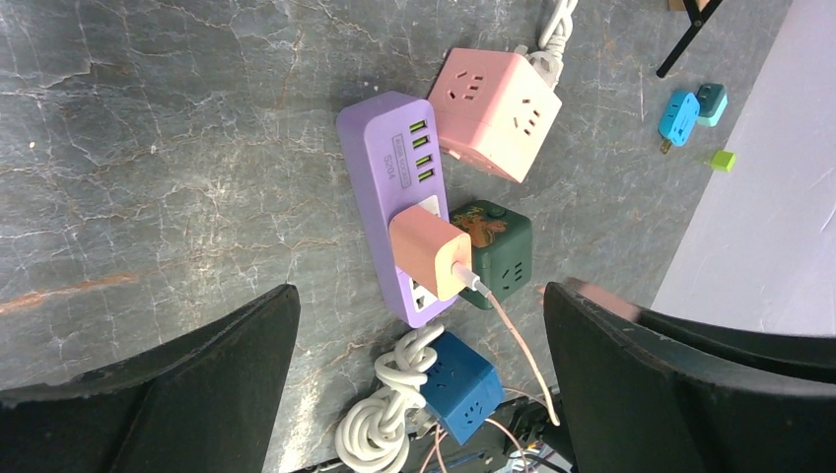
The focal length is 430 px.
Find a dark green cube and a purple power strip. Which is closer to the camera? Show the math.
Dark green cube: pixel (497, 227), depth: about 30.8 cm
Purple power strip: pixel (384, 123), depth: about 22.8 cm
Depths: 22.8 < 30.8
Closer: purple power strip
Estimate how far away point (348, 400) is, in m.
0.338
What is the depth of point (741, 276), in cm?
71.3
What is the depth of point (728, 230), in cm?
73.0
